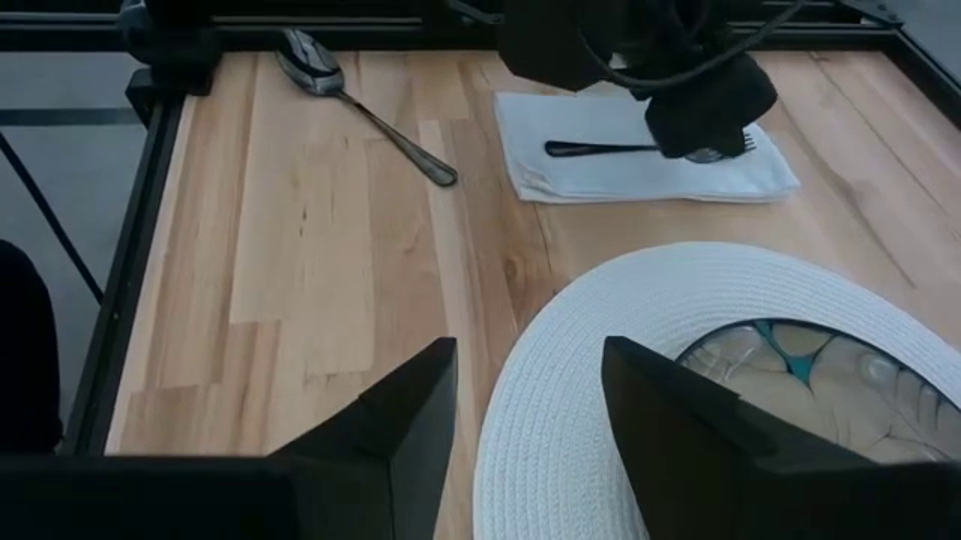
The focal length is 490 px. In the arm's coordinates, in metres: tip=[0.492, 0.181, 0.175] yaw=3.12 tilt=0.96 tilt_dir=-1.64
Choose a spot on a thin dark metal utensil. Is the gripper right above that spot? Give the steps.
Thin dark metal utensil: at (308, 62)
Going straight down, the gripper lands at: (479, 495)
Offset right in the picture ~ -0.149 m
Offset up in the picture ~ 0.326 m
Picture right, in the arm's axes = (cos(yaw), sin(yaw)) = (cos(3.12), sin(3.12)) = (-1.000, 0.022)
Picture up, in the arm's axes = (-sin(yaw), cos(yaw)) = (-0.022, -1.000)
Move = offset right * picture right + offset up * picture up = -0.149 * (-1.000, 0.022) + 0.326 * (-0.022, -1.000) = (0.142, -0.329) m
Target = tip + move = (0.492, 0.181) + (0.142, -0.329) = (0.634, -0.148) m
Length of the move = sqrt(0.142**2 + (-0.329)**2) = 0.358 m
Lined up (within 0.02 m)? 0.358 >= 0.02, so no
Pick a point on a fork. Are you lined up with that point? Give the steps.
Fork: at (559, 149)
Going straight down, the gripper lands at: (479, 495)
Offset right in the picture ~ 0.061 m
Offset up in the picture ~ 0.259 m
Picture right, in the arm's axes = (cos(yaw), sin(yaw)) = (cos(3.12), sin(3.12)) = (-1.000, 0.022)
Picture up, in the arm's axes = (-sin(yaw), cos(yaw)) = (-0.022, -1.000)
Move = offset right * picture right + offset up * picture up = 0.061 * (-1.000, 0.022) + 0.259 * (-0.022, -1.000) = (-0.067, -0.258) m
Target = tip + move = (0.492, 0.181) + (-0.067, -0.258) = (0.425, -0.077) m
Length of the move = sqrt((-0.067)**2 + (-0.258)**2) = 0.267 m
Lined up (within 0.02 m)? 0.267 >= 0.02, so no
